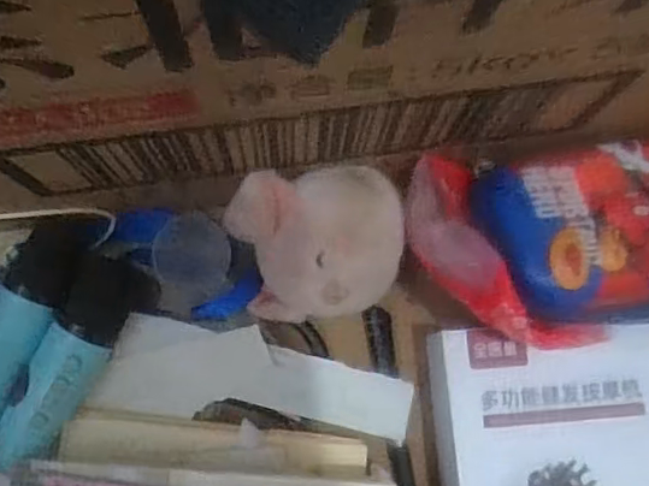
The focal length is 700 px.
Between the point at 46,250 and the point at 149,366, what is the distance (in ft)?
0.295

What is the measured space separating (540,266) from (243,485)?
0.635 feet

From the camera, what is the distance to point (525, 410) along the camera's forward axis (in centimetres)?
38.9

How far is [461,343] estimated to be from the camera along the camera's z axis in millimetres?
392

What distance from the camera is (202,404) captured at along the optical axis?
0.414 meters

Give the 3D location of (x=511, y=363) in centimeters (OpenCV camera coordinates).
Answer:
(10.4, 6.8, 39.2)

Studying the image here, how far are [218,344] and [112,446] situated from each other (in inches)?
3.32

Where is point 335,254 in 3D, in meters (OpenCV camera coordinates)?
(0.006, 0.006, 0.367)

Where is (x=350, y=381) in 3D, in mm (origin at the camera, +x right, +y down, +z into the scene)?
(16, 83, 420)

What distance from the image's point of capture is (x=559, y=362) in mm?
395

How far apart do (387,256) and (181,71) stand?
0.175m

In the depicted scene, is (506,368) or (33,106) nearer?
(33,106)

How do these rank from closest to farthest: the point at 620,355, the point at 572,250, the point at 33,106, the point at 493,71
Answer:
the point at 33,106
the point at 493,71
the point at 572,250
the point at 620,355

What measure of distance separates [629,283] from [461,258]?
9.3 cm

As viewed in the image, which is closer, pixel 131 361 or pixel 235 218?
pixel 235 218

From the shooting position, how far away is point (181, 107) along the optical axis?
271 millimetres

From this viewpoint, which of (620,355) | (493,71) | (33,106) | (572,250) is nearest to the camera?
(33,106)

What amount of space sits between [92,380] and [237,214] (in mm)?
130

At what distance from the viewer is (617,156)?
39.2cm

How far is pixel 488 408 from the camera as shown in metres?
0.387

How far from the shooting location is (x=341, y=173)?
371 millimetres

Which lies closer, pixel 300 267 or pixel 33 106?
pixel 33 106

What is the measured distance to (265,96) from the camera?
27.4 centimetres
